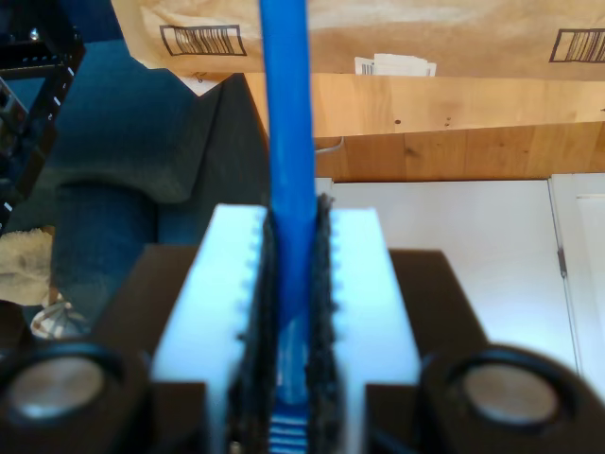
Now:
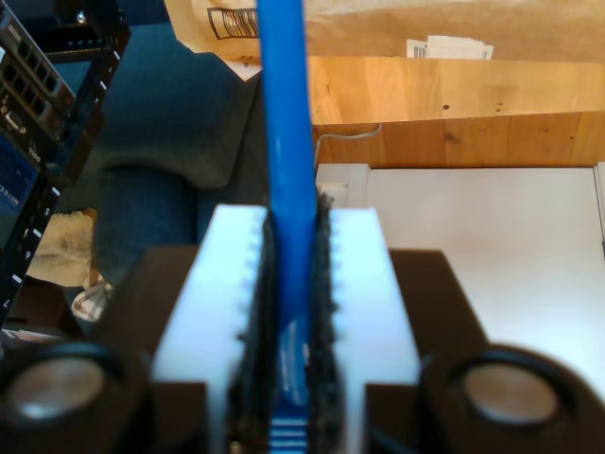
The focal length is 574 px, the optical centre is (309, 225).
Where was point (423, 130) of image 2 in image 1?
[383, 144]
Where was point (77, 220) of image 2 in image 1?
[35, 238]
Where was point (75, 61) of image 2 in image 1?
[28, 77]
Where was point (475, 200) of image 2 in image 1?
[435, 213]
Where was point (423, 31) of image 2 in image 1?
[370, 49]
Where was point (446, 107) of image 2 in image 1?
[398, 122]
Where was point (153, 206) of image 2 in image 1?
[113, 222]
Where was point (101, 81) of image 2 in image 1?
[55, 97]
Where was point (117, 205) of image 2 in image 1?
[76, 222]
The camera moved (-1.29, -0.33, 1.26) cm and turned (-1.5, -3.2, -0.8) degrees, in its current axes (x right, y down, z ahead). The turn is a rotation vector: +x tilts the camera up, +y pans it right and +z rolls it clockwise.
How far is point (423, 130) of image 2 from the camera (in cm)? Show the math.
Match in image 1: (383, 144)
Lens distortion: small
Without the rotation = (383, 144) rotated by (1.5, 3.2, 0.8) degrees = (417, 129)
Disparity in x = 417 - 423 = -6 px, too small to triangulate
Depth ≈ 181.8 cm
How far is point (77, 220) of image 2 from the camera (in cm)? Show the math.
Match in image 1: (35, 238)
Lens distortion: small
Without the rotation = (35, 238) rotated by (1.5, 3.2, 0.8) degrees = (73, 219)
Disparity in x = 73 - 77 = -4 px, too small to triangulate
Depth ≈ 155.7 cm
